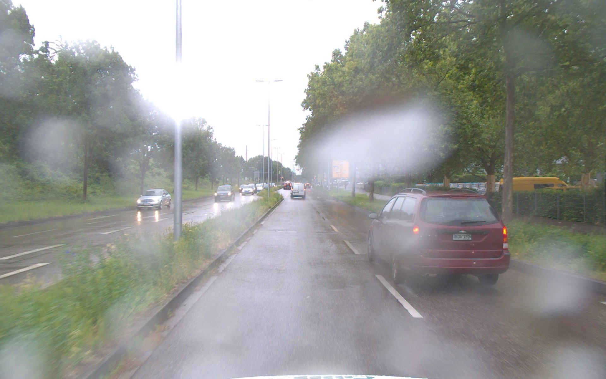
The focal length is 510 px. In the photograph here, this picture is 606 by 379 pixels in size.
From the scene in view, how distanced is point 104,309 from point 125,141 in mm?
35540

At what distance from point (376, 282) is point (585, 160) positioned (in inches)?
902

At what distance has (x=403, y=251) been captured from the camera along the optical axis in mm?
7442

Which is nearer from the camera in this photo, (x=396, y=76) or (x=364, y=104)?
(x=364, y=104)

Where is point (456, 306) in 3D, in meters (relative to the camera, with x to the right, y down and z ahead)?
(2.00, 1.55, 6.90)

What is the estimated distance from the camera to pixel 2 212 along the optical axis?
25370mm

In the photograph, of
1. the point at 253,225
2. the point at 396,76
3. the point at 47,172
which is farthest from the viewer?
the point at 47,172

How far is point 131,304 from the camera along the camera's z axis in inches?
193

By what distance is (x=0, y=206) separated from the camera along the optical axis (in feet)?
90.8

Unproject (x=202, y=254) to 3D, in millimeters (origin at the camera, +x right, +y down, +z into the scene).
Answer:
(-1914, 1180, 9263)

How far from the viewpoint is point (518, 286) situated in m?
7.28

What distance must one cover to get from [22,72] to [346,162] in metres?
57.5

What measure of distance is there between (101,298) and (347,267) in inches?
209

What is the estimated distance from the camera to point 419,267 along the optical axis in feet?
23.5

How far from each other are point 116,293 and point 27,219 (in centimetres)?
2214

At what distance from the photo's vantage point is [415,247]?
7.22 meters

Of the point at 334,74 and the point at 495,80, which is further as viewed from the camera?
the point at 334,74

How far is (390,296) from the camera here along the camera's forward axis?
7155 millimetres

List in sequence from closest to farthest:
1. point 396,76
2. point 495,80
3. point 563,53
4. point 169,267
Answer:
point 169,267
point 563,53
point 495,80
point 396,76

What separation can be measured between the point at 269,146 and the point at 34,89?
22.0 meters

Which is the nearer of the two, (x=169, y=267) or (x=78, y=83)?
(x=169, y=267)

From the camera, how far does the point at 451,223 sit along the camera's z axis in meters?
7.02

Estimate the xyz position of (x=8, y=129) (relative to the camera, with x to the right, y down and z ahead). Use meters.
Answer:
(-14.67, -2.69, 24.99)
